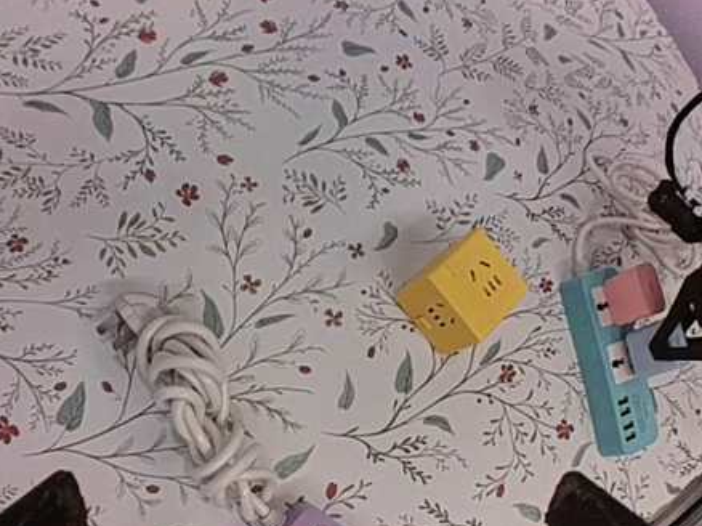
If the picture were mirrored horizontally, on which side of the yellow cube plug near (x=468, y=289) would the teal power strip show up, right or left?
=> Left.
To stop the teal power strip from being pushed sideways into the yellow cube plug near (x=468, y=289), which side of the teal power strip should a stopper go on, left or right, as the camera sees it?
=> Left.
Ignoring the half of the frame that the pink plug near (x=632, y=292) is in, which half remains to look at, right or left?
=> Left.
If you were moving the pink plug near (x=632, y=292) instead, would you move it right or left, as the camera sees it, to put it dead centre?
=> Left.
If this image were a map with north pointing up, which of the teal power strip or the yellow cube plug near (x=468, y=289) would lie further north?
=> The yellow cube plug.
